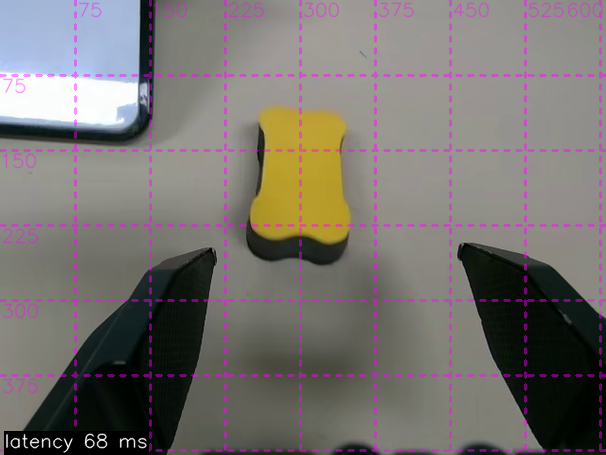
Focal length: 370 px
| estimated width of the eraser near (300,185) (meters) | 0.030 |
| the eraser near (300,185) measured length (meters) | 0.056 |
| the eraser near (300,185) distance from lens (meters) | 0.129 |
